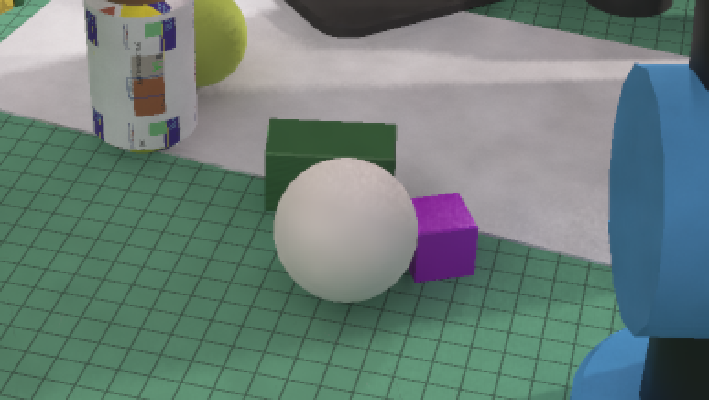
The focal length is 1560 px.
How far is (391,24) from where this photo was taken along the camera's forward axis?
101.3 cm

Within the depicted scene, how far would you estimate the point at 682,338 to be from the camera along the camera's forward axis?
2.077ft

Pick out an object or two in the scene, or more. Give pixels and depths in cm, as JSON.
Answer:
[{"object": "jar", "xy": [140, 44], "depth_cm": 84.2}, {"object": "ball", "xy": [345, 230], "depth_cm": 74.1}]

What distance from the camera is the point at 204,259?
2.665 feet

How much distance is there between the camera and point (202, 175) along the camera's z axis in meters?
0.876

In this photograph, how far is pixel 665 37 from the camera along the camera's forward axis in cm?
102.2

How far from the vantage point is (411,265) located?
803 millimetres

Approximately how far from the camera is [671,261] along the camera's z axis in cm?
57.1
